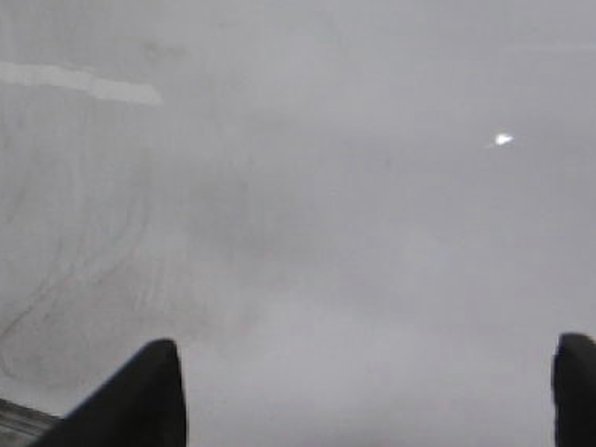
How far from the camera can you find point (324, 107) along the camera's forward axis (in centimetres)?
23.2

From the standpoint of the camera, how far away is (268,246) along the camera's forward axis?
0.25 meters

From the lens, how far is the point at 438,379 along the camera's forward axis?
0.773 feet

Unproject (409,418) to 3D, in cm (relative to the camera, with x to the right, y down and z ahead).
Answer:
(3.5, 6.1, 24.1)

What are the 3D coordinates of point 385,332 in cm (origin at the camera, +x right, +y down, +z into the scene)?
(2.7, 3.4, 23.8)

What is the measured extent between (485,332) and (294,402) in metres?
0.07

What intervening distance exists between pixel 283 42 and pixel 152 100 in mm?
48

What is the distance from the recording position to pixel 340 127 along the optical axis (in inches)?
9.14

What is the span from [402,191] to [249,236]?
52 mm

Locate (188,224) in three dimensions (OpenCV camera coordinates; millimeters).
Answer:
(-35, 0, 254)

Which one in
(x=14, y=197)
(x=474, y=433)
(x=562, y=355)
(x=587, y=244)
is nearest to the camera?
(x=562, y=355)

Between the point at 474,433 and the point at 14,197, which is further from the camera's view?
the point at 14,197

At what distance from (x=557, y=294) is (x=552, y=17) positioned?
80 millimetres

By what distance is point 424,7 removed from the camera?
21.7 cm

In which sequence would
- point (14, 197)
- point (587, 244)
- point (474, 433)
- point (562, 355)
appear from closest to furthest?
point (562, 355) → point (587, 244) → point (474, 433) → point (14, 197)

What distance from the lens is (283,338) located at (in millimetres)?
250

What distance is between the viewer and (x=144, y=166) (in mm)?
255

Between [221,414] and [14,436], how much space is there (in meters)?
0.08

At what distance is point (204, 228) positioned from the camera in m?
0.25

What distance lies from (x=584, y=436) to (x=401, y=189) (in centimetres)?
14.1

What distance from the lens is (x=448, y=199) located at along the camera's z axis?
0.739ft

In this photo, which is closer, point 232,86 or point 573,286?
point 573,286
